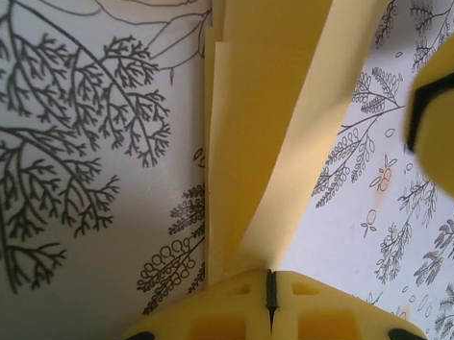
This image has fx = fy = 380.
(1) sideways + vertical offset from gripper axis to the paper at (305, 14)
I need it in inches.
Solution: right 0.3 inches, then up 2.5 inches
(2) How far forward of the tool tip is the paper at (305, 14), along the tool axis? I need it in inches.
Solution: ~0.3 inches
